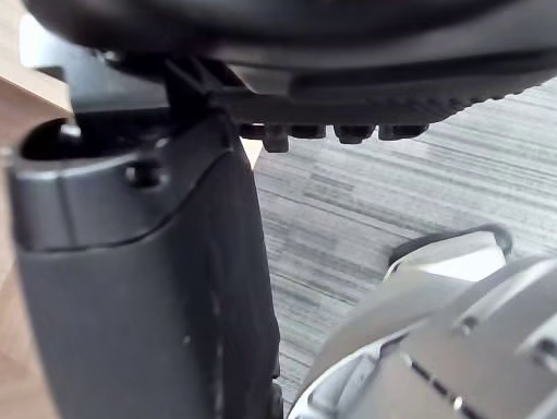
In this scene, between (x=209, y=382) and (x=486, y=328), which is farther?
(x=486, y=328)

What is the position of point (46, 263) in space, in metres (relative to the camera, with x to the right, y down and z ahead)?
(-0.033, 0.008, 0.050)

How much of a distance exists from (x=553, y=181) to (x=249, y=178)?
2.058 feet

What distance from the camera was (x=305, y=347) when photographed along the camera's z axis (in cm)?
56.3

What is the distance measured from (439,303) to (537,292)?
1.22 inches

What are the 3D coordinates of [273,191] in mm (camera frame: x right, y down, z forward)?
(-10, -35, 648)

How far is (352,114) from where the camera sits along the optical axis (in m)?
0.072

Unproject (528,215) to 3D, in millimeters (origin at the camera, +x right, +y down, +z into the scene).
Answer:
(405, 10, 506)

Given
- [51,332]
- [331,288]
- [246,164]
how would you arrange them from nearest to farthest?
1. [51,332]
2. [246,164]
3. [331,288]

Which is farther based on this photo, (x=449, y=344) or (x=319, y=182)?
(x=319, y=182)

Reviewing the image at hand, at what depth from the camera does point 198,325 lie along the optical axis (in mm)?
55

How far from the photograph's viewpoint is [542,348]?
6.8 cm

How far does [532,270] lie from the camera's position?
91 millimetres

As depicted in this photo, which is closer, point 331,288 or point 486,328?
point 486,328

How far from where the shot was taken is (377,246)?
56.7 centimetres

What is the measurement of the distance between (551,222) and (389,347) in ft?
1.866

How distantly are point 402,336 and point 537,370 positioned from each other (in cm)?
3.4

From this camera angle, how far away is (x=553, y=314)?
7.3 centimetres

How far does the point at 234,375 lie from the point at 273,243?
0.561 meters

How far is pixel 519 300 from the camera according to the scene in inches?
3.24

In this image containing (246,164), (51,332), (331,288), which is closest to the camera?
(51,332)

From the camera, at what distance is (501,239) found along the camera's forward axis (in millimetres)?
509

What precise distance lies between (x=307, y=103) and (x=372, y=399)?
0.240ft
